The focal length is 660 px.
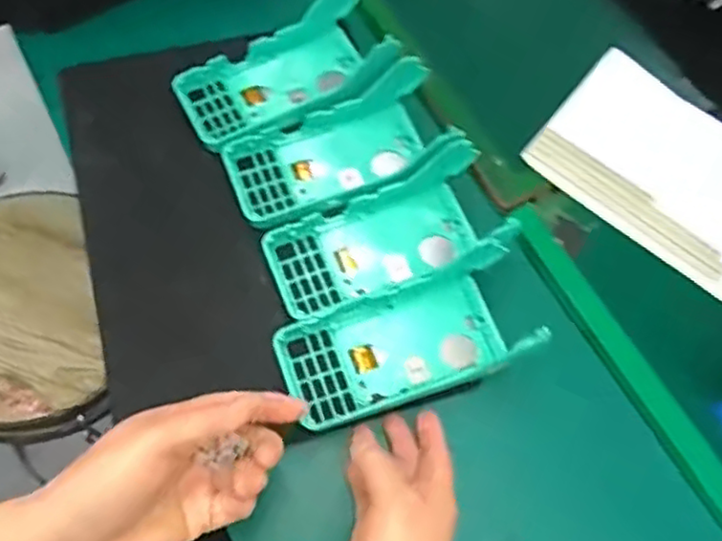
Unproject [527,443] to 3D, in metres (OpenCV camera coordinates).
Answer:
(0.129, 0.134, 0.516)

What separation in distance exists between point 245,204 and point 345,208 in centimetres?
7.6

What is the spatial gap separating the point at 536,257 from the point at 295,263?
0.618 ft

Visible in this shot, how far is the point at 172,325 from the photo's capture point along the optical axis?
0.47 metres

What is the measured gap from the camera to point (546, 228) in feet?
1.70

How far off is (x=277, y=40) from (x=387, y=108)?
0.364 feet

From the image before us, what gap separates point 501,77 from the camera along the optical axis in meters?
0.57

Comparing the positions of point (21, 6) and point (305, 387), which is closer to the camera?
point (305, 387)

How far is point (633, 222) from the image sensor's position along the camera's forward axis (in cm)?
53.1

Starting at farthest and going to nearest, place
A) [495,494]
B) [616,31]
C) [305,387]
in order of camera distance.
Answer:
[616,31]
[495,494]
[305,387]

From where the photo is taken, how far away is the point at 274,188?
1.694 ft

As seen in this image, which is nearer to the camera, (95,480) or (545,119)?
(95,480)

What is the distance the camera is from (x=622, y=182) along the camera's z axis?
1.787ft

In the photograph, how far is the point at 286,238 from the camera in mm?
489

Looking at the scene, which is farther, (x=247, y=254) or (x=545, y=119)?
(x=545, y=119)

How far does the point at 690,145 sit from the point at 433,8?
0.821ft

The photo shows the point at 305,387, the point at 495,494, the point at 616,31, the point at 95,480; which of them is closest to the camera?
the point at 95,480

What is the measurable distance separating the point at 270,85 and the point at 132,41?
15.0 cm

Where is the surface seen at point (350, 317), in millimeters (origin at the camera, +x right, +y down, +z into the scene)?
(-8, 34, 470)

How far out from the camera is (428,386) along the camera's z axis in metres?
0.46

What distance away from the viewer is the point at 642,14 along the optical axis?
606mm

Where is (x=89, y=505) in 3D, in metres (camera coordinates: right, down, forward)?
(-0.130, 0.112, 0.313)

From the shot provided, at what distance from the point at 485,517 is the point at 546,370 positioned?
123 mm
